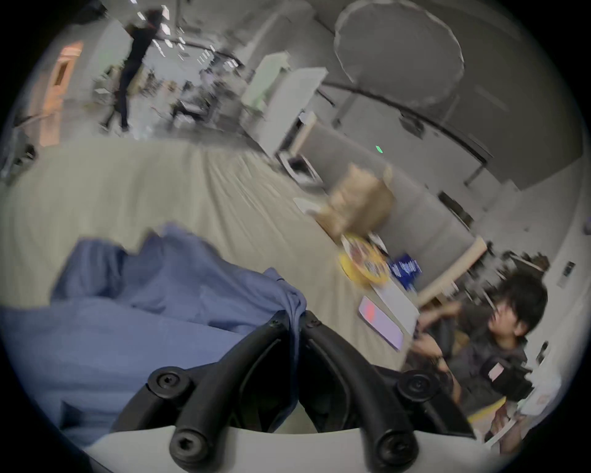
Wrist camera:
**Question:** Could you estimate how far the point at (309, 206) is from the camera?
**Answer:** About 60.4cm

**Question:** Judging from the image, how far is the point at (309, 206) from the point at (340, 153)?
**Answer:** About 40.0cm

**Question:** What depth would a depth sensor at the camera report for the point at (334, 174)?
**Answer:** About 82.8cm

**Question:** distance camera the point at (340, 153)
**Answer:** About 79.1cm

